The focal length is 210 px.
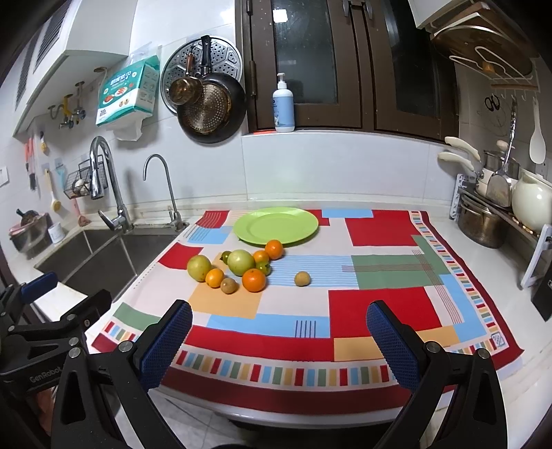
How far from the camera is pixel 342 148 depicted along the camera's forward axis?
0.560 m

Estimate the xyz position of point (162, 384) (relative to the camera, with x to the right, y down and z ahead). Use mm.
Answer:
(-152, 191, 197)

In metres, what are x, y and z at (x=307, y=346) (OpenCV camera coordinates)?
(0.038, 0.146, 0.257)

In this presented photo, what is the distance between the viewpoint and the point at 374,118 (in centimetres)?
55.7

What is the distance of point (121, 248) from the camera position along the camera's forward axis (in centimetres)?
67.7

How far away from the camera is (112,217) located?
75.1cm

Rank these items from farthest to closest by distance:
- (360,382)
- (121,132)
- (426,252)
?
(121,132) → (426,252) → (360,382)

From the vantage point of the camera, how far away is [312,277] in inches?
15.16

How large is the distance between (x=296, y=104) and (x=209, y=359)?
685mm

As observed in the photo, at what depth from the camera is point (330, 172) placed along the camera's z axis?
0.601 meters

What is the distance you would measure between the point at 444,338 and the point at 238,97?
0.711 metres

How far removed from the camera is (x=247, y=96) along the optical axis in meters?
0.568

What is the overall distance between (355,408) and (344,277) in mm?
244

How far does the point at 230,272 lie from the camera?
41.3cm

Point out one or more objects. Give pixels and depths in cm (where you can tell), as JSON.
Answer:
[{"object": "green plate", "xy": [276, 226], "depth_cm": 56.9}, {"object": "patchwork cloth", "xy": [384, 295]}]

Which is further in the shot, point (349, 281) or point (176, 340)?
point (349, 281)

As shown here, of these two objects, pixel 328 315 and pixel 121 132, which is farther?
pixel 121 132

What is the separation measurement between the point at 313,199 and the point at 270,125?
0.910 ft
